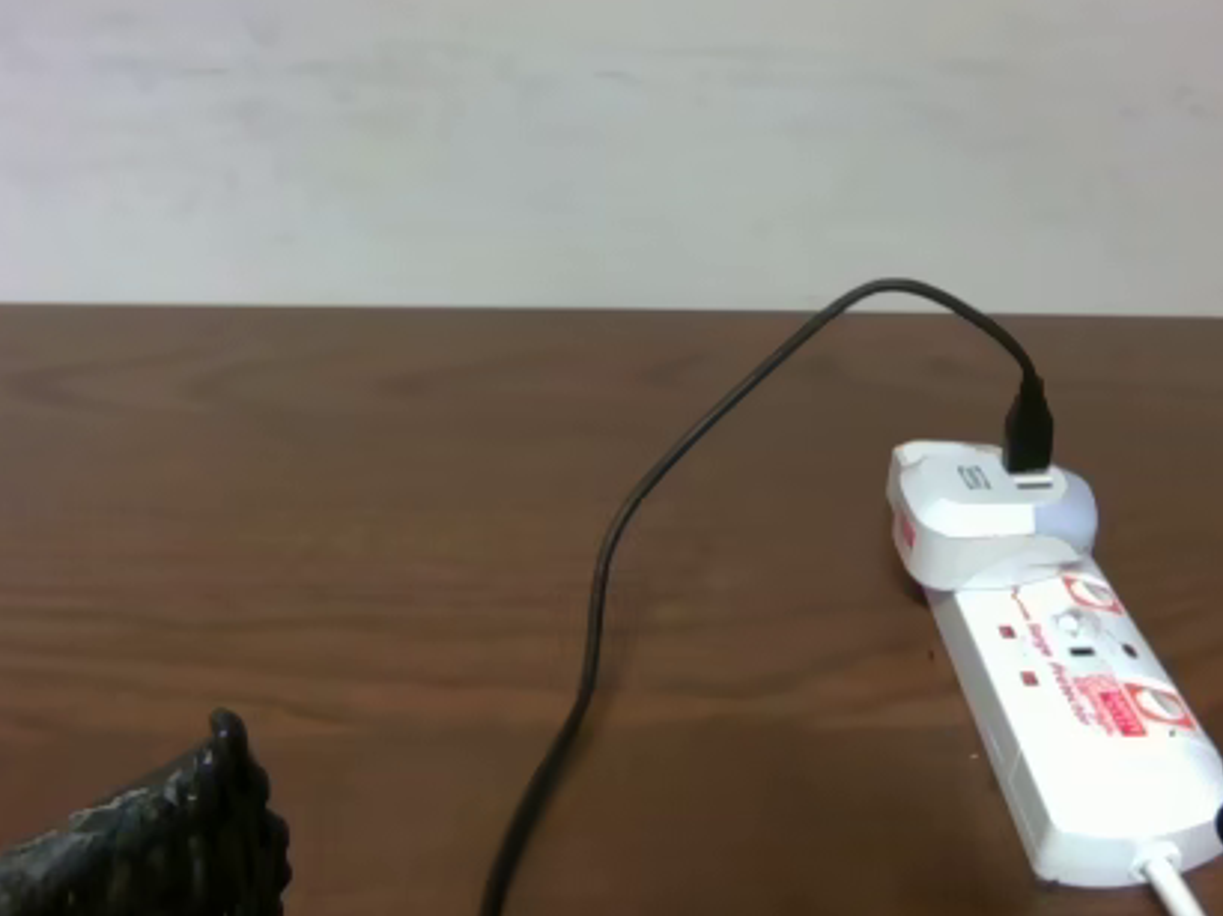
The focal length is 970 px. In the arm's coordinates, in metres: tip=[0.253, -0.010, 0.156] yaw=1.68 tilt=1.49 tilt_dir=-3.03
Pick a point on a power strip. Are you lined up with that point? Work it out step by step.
Power strip: pixel (1081, 717)
Where the gripper would land if lowered vertically: below the picture
Gap right in the picture ≈ 0.111 m
Gap up in the picture ≈ 0.153 m
Picture right, in the arm's axes = (cos(yaw), sin(yaw)) = (cos(1.68), sin(1.68)) = (-0.109, 0.994)
Picture up, in the arm's axes = (-sin(yaw), cos(yaw)) = (-0.994, -0.109)
Move = gap right × picture right + gap up × picture up = 0.111 × (-0.109, 0.994) + 0.153 × (-0.994, -0.109) = (-0.164, 0.094) m
New position = tip + move = (0.253, -0.010) + (-0.164, 0.094) = (0.089, 0.084) m
Length of the move = √((-0.164)² + 0.094²) = 0.189 m
Lined up (within 0.02 m)? 0.189 ≥ 0.02, so no
